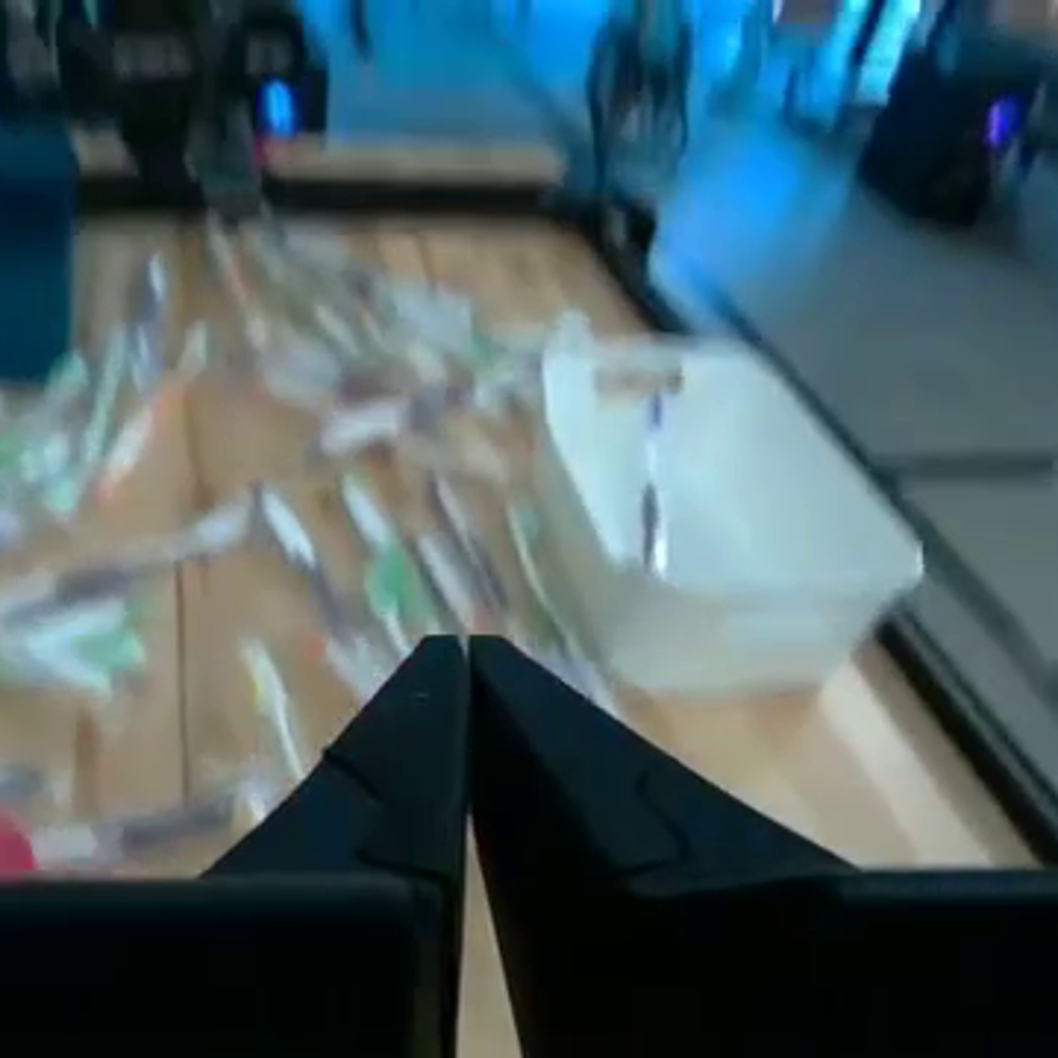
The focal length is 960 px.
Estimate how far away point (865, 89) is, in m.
3.670
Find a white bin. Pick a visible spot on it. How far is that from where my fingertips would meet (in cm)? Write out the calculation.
Where the fingertips would meet: pixel (482, 683), depth ≈ 10.9 cm
White bin: pixel (745, 598), depth ≈ 40.4 cm
Ahead = object depth − fingertip depth = 40.4 − 10.9 = 29.5 cm
Right of the fingertips ≈ 14.0 cm
Down from the fingertips ≈ 1.4 cm
Distance = √(ahead² + right² + down²) = √(29.5² + 14.0² + 1.4²) = 32.7 cm
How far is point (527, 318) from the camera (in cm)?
72.5
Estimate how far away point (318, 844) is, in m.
0.062
